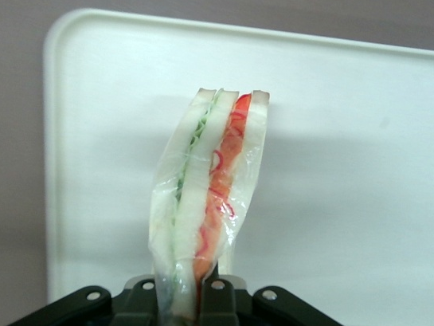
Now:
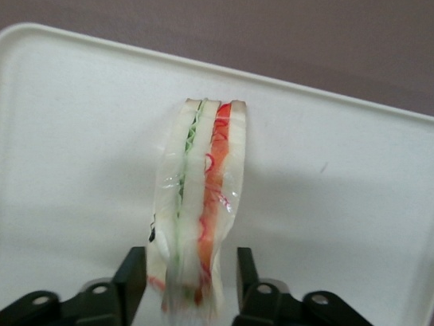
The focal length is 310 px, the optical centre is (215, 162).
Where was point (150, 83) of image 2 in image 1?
[207, 56]
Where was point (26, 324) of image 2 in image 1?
on the gripper
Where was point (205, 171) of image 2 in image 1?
moved
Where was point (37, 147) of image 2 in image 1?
[106, 132]
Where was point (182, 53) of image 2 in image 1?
[235, 21]
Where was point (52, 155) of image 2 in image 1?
[121, 137]
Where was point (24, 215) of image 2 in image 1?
[101, 198]
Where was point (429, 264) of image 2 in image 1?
out of view
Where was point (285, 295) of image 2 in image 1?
on the gripper
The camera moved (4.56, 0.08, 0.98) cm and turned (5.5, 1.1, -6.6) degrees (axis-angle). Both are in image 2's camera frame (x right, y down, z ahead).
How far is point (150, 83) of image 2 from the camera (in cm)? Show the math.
Same point in image 1: (207, 56)
Lens distortion: small
Corrected for the turn = (207, 56) rotated by (-5.5, -1.1, 6.6) degrees = (212, 88)
Shift in x = 212 - 150 = 62 px
Pixels from centre = 212 - 215 = -3 px
Depth = (focal length * move right - pixels from centre * move ahead) / shift = (310 * 4.56 - (-3) * 0.98) / 62 = (1413.6 - (-2.94)) / 62 = 1416.54 / 62 = 22.8 cm
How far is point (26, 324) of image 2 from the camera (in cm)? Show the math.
Same point in image 1: it moves with the camera, so can't triangulate
Depth ~ 9.6 cm
